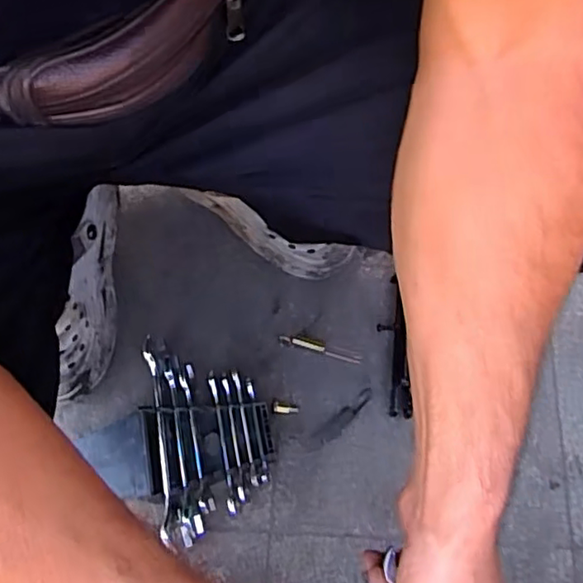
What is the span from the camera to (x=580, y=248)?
290mm

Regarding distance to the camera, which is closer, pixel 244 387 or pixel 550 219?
pixel 550 219

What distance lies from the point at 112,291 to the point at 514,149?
20.33 inches

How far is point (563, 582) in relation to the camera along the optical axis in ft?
1.94

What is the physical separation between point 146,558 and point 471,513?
0.17 metres

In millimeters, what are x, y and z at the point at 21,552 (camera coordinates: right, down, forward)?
(-110, 106, 246)

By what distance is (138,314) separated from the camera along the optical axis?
697mm

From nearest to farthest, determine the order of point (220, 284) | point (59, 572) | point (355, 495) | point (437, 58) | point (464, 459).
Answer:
point (59, 572), point (437, 58), point (464, 459), point (355, 495), point (220, 284)

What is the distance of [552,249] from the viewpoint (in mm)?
281

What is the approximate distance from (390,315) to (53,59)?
0.47 m

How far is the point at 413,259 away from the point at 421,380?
69 mm

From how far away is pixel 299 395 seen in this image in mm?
662

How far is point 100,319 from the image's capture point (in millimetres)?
659

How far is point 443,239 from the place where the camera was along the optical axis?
300 millimetres

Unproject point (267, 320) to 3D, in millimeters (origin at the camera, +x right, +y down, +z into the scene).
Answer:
(-27, 34, 707)

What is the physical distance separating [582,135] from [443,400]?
14.5 centimetres

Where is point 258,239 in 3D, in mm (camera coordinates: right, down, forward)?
(-37, -58, 692)

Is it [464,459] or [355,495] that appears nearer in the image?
[464,459]

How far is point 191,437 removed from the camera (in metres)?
0.62

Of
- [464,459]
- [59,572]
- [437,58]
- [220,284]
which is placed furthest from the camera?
[220,284]

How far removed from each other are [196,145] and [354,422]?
37.4cm

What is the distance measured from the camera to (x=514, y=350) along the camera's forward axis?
0.30m

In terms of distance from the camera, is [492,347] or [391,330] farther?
[391,330]
